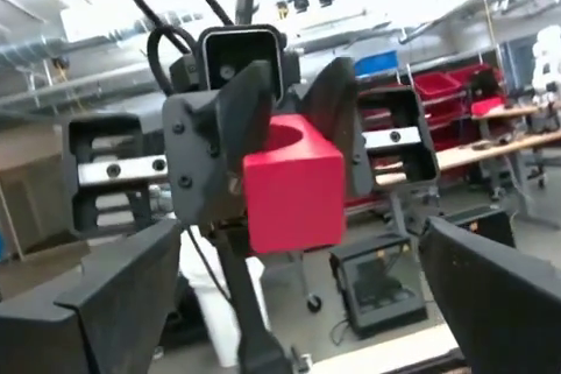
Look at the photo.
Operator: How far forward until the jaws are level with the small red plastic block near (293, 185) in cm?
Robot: 0.9 cm
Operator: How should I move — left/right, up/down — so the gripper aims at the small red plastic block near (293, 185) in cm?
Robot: 0.3 cm to the left, 1.0 cm up
